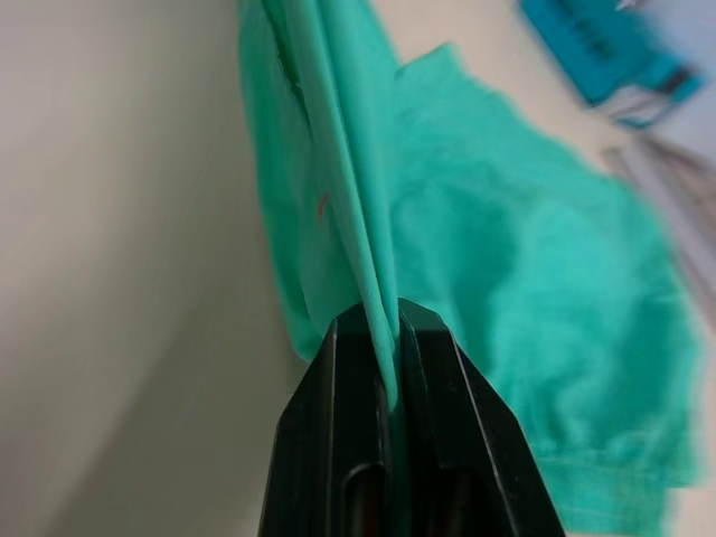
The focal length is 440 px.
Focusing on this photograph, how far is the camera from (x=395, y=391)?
0.07 m

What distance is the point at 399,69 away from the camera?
0.30 metres

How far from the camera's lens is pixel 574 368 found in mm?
206

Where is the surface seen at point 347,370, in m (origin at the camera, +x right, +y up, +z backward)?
(-0.002, -0.016, -0.065)

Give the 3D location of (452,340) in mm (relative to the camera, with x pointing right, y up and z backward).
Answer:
(15, -12, -71)

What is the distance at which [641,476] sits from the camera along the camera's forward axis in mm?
185

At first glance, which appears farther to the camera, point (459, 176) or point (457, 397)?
point (459, 176)

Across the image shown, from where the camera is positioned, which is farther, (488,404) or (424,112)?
(424,112)

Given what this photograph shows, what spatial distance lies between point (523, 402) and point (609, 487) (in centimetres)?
4.8

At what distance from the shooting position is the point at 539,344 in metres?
0.20

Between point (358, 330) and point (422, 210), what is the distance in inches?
5.72

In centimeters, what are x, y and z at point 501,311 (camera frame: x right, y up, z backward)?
(6.1, -1.9, -18.7)

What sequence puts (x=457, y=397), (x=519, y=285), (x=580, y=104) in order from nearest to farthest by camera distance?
(x=457, y=397) < (x=519, y=285) < (x=580, y=104)

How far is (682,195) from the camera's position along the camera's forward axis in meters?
0.47

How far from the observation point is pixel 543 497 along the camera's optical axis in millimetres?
57

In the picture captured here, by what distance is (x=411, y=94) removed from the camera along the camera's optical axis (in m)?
0.29

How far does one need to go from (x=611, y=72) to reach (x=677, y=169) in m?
0.14

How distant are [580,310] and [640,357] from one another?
0.05m

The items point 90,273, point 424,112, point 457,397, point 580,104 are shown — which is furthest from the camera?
point 580,104

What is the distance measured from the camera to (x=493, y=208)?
0.23 meters

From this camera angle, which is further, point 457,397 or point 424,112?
point 424,112

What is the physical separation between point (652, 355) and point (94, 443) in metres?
0.27

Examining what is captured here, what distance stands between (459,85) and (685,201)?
315 mm
